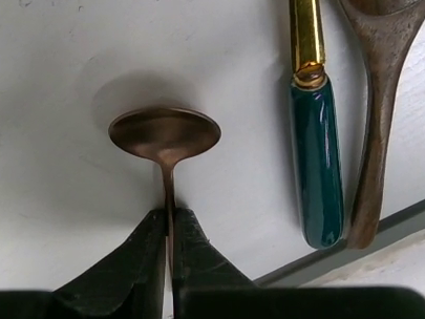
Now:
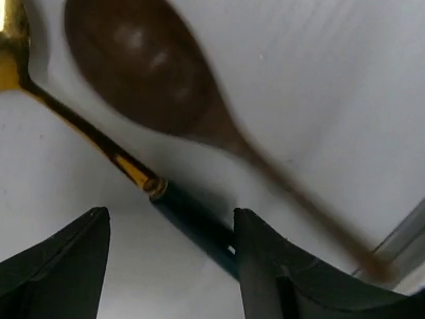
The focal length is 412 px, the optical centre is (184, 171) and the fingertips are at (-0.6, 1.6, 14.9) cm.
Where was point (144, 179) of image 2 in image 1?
[306, 63]
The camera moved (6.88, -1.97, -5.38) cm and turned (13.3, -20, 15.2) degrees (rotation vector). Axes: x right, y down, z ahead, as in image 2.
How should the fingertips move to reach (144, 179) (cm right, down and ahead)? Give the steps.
In image 1: (306, 63)
Lens distortion: small
Without the rotation = (306, 63) rotated by (-13.3, 20, -15.2) degrees = (450, 99)
Parallax in x = 450 - 144 = 306 px
Pixels from centre = 450 - 184 = 266 px
Depth = (focal length * move right - pixels from centre * move ahead) / parallax = (412 * 6.88 - 266 * (-5.38)) / 306 = (2834.56 - (-1431.08)) / 306 = 4265.64 / 306 = 13.9 cm
Right of the camera = (x - centre x) * depth / focal length = (144 - 184) * 13.9 / 412 = -1.3 cm
Down from the camera = (y - centre y) * depth / focal length = (179 - 171) * 13.9 / 412 = 0.3 cm
From the fingertips = (right, down, depth) - fingertips = (-1.3, 0.3, 13.9) - (-0.6, 1.6, 14.9) = (-0.7, -1.3, -1.0) cm
Between the fingers? maybe
